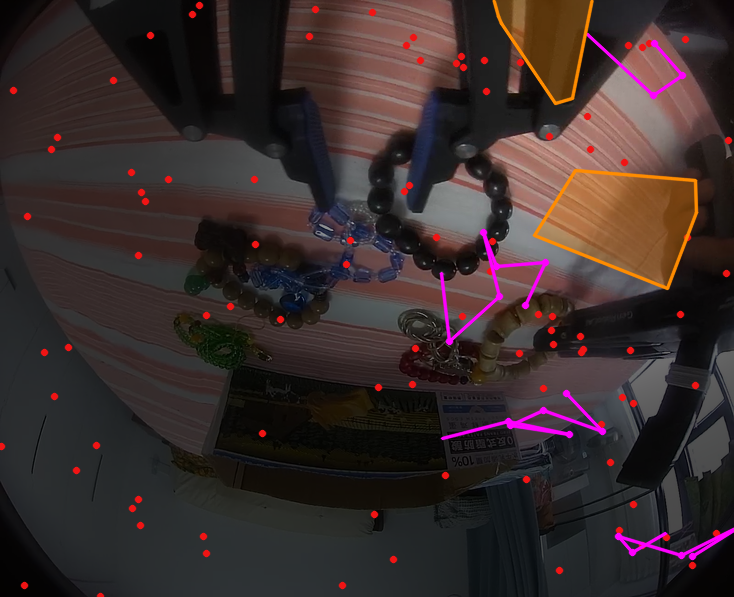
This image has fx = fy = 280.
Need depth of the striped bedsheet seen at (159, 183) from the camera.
About 11.3 cm from the camera.
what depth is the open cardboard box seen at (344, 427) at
Depth: 19.9 cm.
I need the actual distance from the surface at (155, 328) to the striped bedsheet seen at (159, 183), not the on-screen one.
~14.4 cm
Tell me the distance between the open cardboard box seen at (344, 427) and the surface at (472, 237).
Best guess: 16.7 cm.
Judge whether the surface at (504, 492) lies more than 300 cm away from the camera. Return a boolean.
False
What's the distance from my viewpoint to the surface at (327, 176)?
10.3 cm from the camera.
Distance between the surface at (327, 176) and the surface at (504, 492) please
Roughly 201.3 cm in a straight line.
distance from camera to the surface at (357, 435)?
Close to 19.6 cm.
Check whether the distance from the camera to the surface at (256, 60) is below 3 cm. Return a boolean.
False
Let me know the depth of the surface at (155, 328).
Its depth is about 19.1 cm.
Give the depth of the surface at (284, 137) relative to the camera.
6.9 cm.
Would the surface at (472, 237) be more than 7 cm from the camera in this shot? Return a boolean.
True
